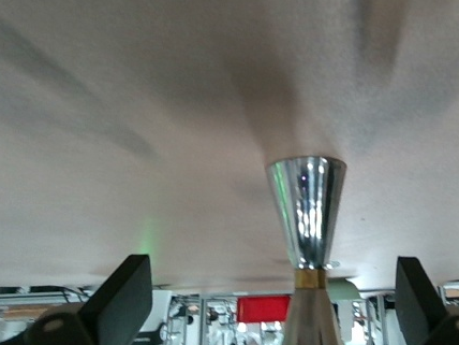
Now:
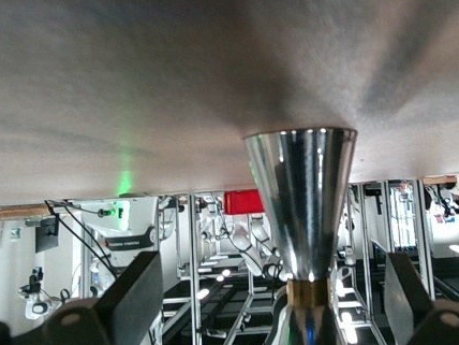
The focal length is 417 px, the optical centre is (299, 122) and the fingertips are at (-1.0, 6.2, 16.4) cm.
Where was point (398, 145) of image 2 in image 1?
[396, 206]
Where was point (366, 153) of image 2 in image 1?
[365, 210]
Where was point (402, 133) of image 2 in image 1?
[397, 186]
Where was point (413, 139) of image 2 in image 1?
[409, 197]
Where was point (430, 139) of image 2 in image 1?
[426, 199]
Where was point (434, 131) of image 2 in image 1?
[428, 187]
